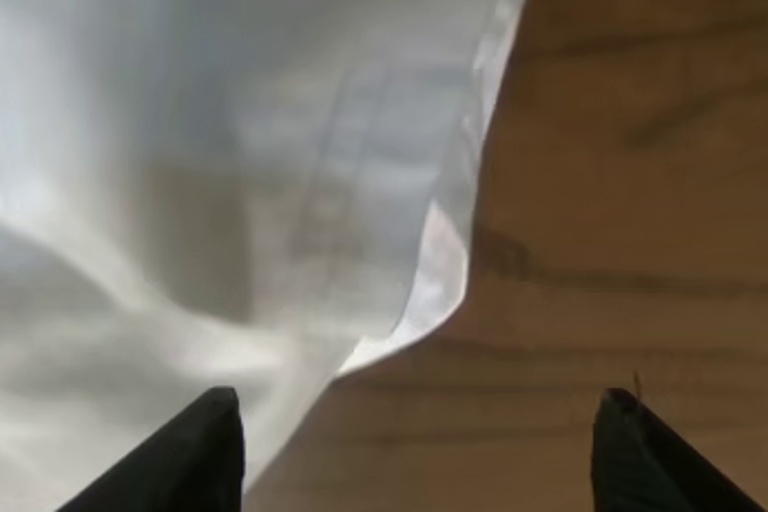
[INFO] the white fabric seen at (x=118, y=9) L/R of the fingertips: Left
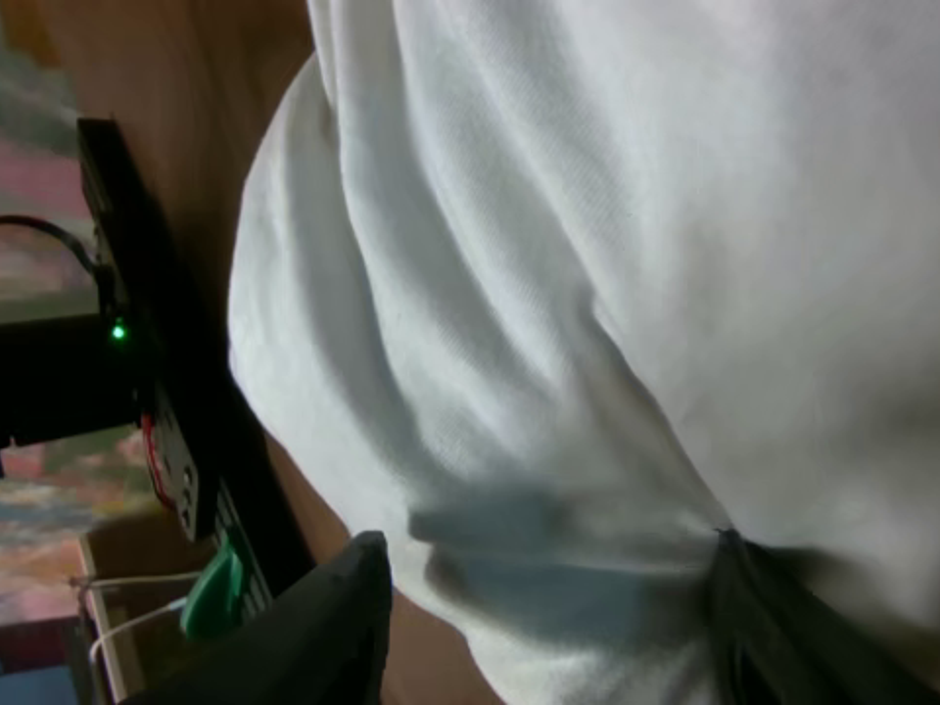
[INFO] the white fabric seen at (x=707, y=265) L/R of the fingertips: Right
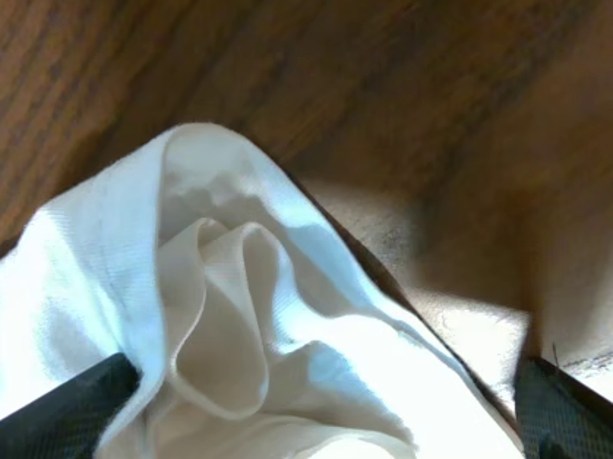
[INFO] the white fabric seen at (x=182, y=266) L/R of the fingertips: Left
